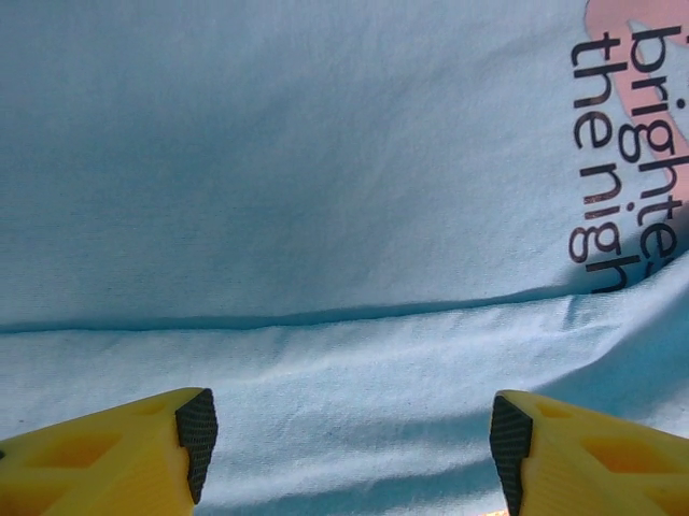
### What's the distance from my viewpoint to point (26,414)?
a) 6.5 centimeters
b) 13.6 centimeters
b

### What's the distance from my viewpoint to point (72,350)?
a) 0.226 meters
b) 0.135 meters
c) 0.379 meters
b

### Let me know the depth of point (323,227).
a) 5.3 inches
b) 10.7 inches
a

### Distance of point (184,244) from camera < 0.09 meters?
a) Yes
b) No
b

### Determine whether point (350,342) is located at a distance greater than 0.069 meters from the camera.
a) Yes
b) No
a

